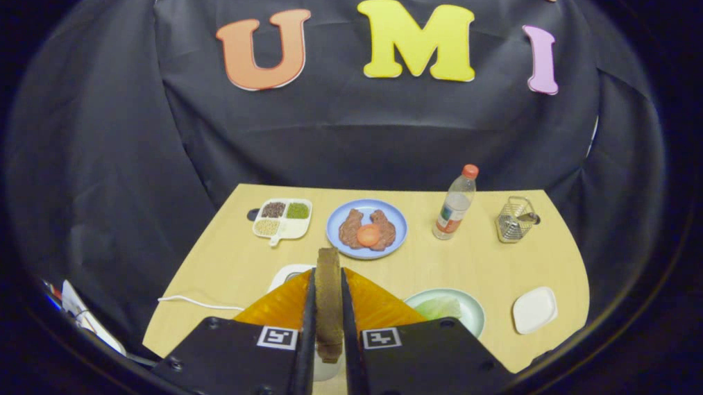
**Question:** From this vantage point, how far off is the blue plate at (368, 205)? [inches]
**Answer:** 23.8 in

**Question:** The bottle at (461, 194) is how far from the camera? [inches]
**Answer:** 16.1 in

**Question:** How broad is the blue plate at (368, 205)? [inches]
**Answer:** 7.9 in

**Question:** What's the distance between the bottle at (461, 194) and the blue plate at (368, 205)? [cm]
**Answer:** 26.2 cm

